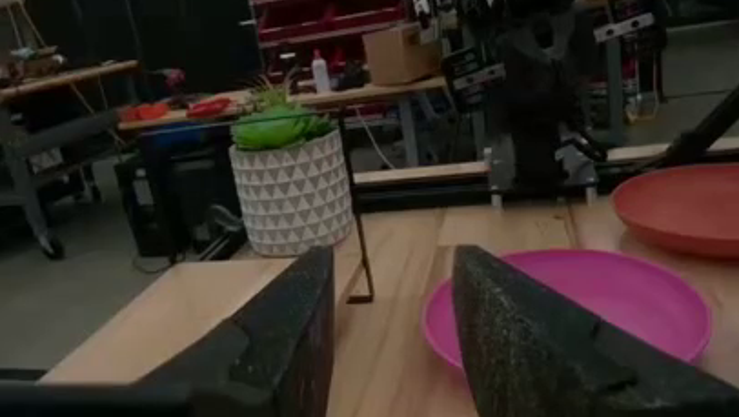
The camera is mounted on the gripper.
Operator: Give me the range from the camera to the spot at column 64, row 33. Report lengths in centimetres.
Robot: 392.6cm
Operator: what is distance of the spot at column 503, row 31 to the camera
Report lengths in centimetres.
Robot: 52.6cm
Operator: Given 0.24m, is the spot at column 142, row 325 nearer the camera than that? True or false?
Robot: False
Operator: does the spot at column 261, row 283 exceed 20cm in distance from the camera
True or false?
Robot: True
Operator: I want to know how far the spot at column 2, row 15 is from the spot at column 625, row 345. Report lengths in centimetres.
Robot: 517.3cm
